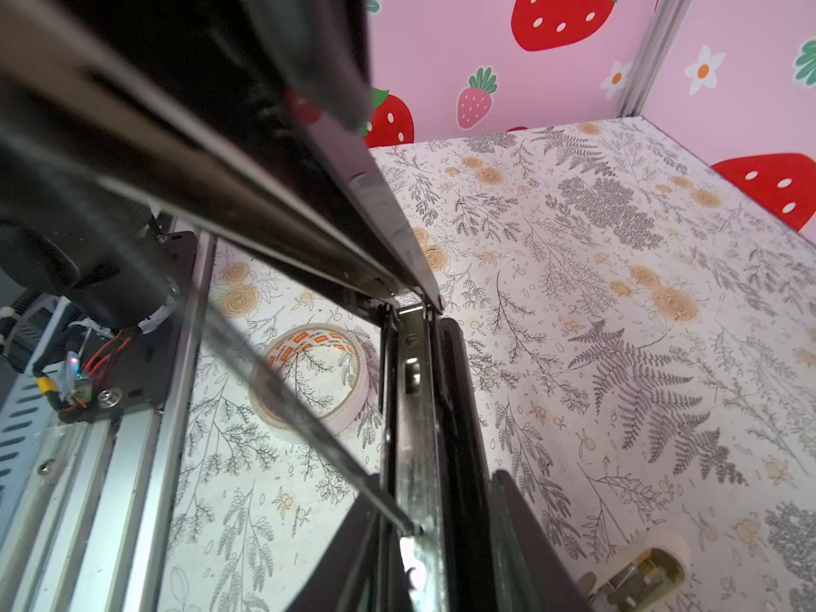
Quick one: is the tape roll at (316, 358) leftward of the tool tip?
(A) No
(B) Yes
B
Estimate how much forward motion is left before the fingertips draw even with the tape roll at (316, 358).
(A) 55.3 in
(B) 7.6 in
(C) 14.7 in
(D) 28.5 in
B
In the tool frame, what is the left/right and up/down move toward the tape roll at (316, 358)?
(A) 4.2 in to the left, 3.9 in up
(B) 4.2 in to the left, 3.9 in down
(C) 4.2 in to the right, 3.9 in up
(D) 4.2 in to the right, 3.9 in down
B
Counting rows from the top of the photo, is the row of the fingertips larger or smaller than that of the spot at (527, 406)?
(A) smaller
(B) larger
B
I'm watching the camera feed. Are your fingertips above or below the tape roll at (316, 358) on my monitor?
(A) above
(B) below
B
